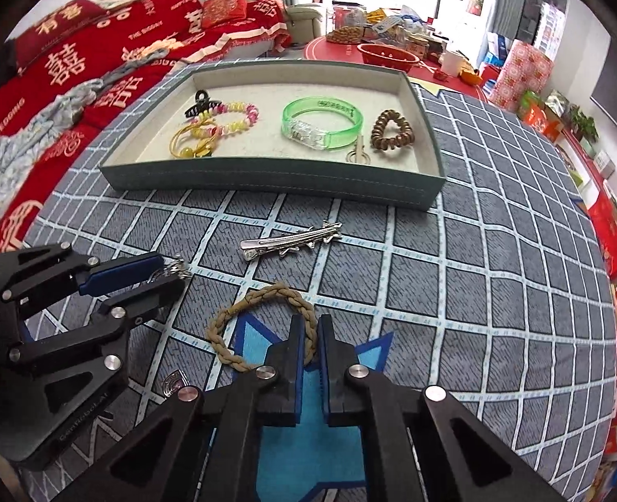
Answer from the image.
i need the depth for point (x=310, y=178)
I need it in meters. Roughly 0.160 meters.
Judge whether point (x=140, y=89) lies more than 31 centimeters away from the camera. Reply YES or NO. YES.
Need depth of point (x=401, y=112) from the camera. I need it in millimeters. Roughly 242 millimeters.
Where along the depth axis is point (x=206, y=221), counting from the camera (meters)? Roughly 0.168 meters.
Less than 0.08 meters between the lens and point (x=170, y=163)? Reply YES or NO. NO.
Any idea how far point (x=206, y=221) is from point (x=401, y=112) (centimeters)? Roughly 23.8 centimeters.
